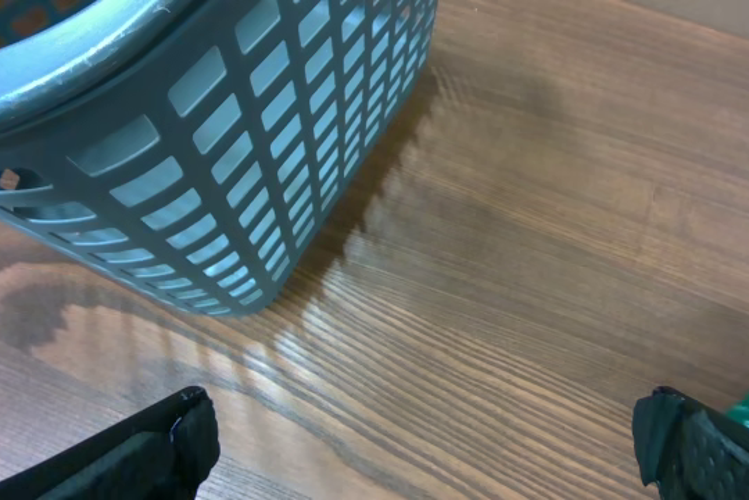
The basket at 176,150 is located 0.138 m from the end effector's fingertips.
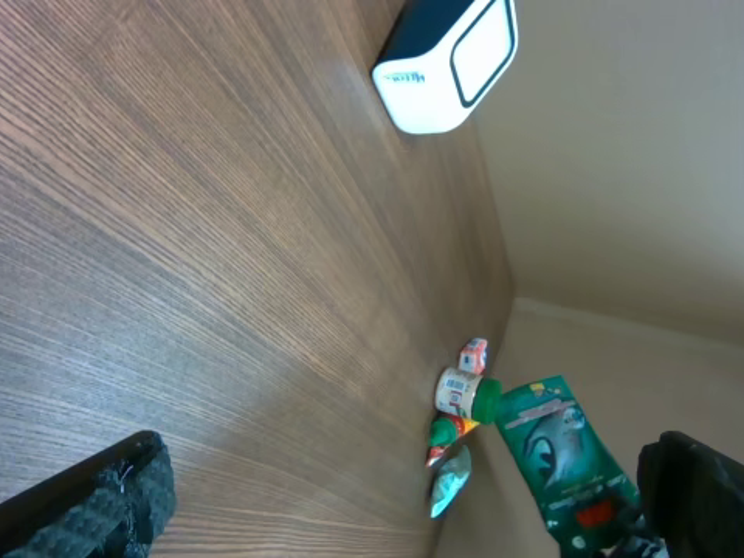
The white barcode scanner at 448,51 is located 0.373 m from the end effector's fingertips.
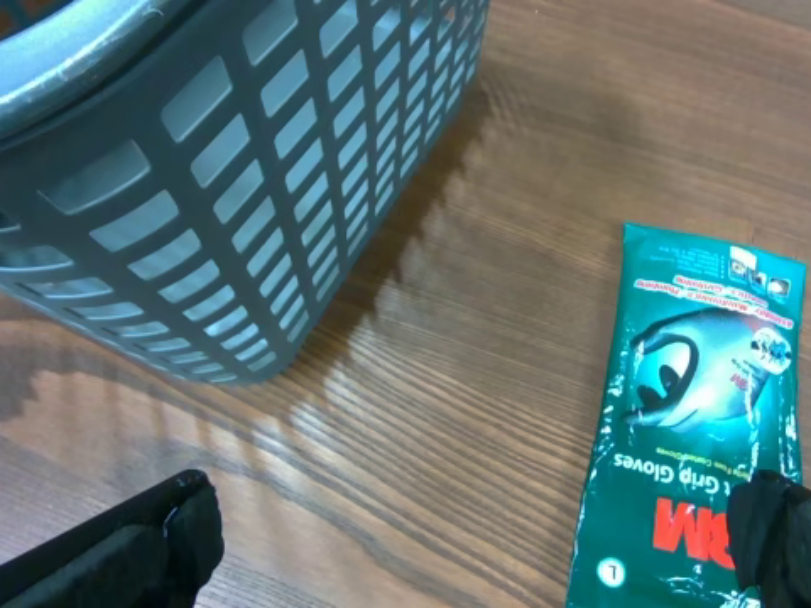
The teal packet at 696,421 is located 0.296 m from the end effector's fingertips.
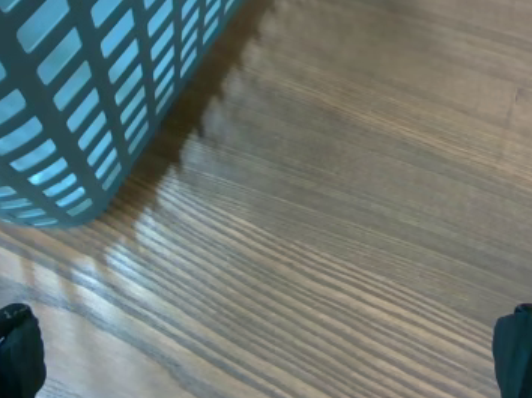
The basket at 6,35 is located 0.138 m from the end effector's fingertips.
